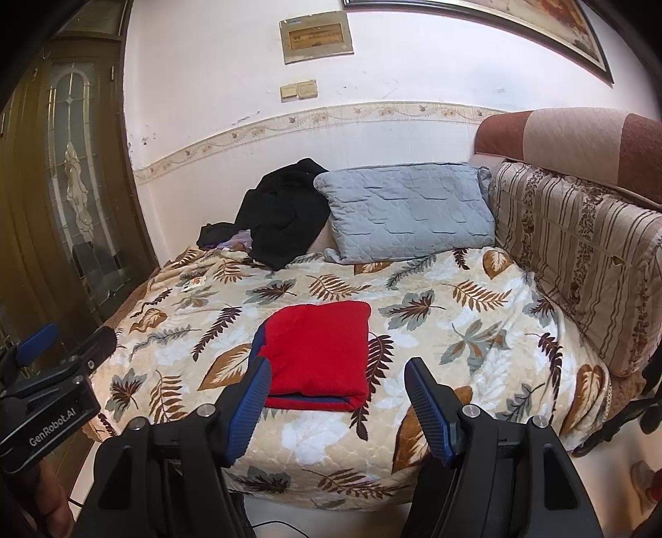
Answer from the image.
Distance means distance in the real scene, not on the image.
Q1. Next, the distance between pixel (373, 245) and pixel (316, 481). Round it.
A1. It's about 63 cm.

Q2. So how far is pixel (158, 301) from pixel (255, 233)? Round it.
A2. It comes to 45 cm.

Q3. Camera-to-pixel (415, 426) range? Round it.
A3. That's 32 cm.

